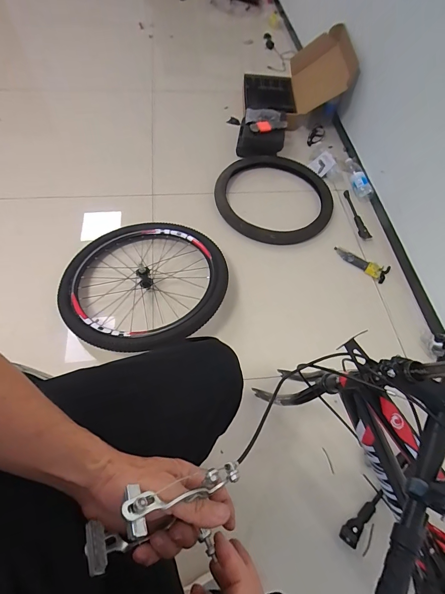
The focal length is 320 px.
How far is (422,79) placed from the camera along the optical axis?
1.086 meters

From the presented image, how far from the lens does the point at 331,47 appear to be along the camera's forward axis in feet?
4.343

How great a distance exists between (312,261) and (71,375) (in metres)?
0.969

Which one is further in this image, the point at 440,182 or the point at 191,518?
the point at 440,182

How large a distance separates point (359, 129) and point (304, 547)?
1.488 m

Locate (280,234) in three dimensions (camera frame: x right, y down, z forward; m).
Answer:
(0.216, -0.235, 1.217)

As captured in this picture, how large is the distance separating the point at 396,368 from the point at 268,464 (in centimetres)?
59.0

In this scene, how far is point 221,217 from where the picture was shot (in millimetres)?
1296

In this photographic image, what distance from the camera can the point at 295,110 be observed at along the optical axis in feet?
4.877

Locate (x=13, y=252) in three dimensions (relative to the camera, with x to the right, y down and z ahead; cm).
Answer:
(-99.6, -21.3, 154.7)

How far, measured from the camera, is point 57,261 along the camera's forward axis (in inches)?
65.35

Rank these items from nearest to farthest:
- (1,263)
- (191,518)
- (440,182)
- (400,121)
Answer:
(191,518)
(440,182)
(400,121)
(1,263)

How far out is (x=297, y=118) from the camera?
1.467m

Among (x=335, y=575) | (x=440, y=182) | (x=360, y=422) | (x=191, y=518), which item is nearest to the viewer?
(x=191, y=518)

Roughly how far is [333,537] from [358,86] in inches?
61.75

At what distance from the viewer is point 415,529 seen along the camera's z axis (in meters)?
0.369

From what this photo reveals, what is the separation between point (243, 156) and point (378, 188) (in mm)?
567

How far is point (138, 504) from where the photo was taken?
0.864 feet

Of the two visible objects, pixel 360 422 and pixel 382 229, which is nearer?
pixel 360 422

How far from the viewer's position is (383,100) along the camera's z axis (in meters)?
1.234

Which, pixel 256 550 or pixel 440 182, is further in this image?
pixel 440 182

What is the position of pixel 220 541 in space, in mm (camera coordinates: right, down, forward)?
(-2, 233, 310)

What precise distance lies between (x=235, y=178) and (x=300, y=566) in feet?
4.151
